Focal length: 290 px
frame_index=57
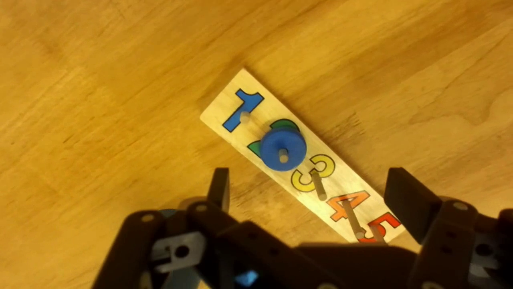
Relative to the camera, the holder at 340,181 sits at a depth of 25.9 centimetres.
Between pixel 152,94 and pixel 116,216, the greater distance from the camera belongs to pixel 116,216.
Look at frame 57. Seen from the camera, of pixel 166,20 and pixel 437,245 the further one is pixel 166,20.
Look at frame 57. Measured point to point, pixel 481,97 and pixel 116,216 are 33.3 centimetres apart.
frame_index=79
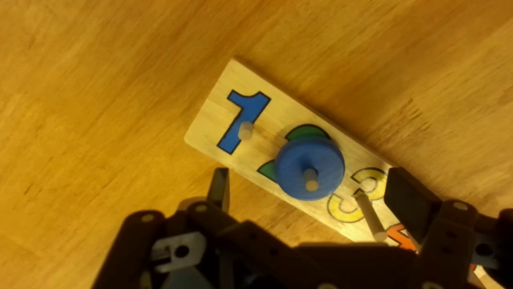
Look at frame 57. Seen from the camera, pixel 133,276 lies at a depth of 7.9 centimetres.
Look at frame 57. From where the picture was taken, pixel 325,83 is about 22.7 centimetres away.
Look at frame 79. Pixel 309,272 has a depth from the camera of 7.2 centimetres.
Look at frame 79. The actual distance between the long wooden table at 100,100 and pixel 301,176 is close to 12.0 centimetres.
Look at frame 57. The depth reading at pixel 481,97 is 23.1 centimetres.
